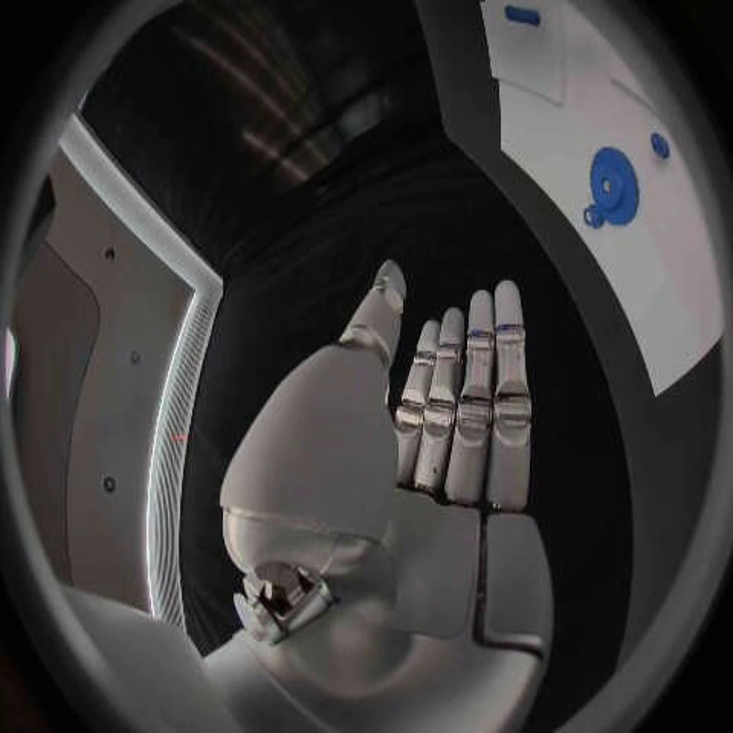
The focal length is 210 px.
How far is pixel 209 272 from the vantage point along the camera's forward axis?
1.670m

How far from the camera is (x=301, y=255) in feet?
3.861

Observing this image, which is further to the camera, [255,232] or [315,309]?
[255,232]

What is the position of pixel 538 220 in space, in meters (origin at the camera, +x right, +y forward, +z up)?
(0.260, 0.226, 0.178)

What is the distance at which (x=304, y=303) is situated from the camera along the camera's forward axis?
1.024 m

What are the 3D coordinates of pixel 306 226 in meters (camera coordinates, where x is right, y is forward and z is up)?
(-0.428, 1.271, 0.766)

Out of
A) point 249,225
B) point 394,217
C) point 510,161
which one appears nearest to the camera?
point 510,161

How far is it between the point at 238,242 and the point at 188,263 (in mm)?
621

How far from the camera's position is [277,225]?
4.624 feet

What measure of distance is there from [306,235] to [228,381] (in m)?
0.920

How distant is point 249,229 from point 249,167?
491 millimetres

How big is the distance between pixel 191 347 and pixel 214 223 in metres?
0.873

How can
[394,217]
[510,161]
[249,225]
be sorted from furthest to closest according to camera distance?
[249,225] → [394,217] → [510,161]

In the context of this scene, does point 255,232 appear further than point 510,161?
Yes

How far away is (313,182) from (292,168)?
0.162 m

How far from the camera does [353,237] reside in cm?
100.9

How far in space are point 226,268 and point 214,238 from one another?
0.337m

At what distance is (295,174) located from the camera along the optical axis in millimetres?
1098

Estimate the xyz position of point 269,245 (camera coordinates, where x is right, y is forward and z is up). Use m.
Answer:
(-0.799, 1.464, 0.783)

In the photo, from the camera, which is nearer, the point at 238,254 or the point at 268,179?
the point at 268,179

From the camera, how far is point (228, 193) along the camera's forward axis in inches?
43.48

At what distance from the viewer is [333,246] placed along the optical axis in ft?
3.477

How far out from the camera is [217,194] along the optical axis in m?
1.090
